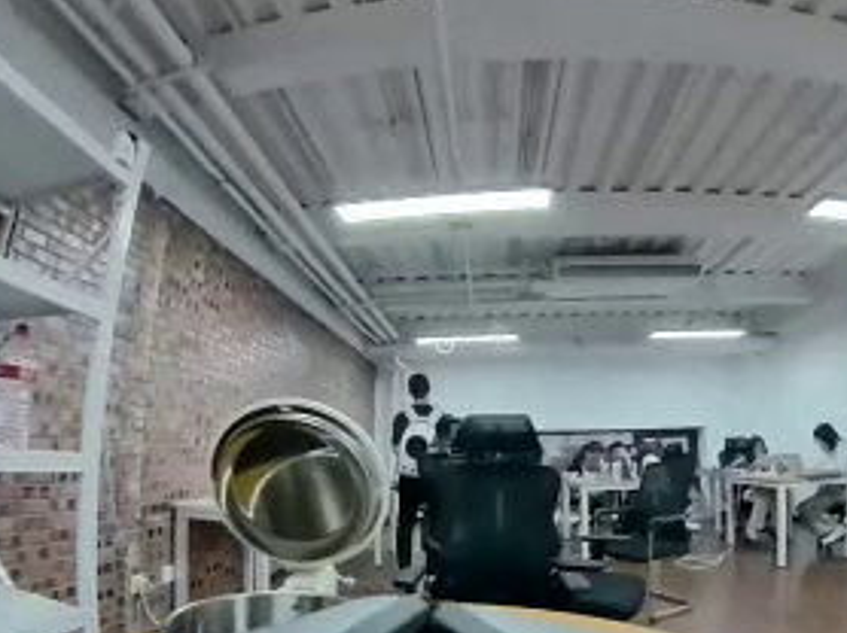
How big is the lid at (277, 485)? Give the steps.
True size ≈ 11.5 cm
Edges: (214, 485), (385, 485)
Apparent size = 385 − 214 = 171 px
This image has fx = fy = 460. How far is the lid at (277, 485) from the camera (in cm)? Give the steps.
Depth = focal length × true size / apparent size = 460 × 11.5 / 171 = 30.9 cm
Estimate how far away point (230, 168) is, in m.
2.078
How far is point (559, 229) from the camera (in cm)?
305.8
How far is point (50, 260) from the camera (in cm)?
141.7
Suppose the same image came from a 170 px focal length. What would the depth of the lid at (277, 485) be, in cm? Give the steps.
Depth = focal length × true size / apparent size = 170 × 11.5 / 171 = 11.4 cm
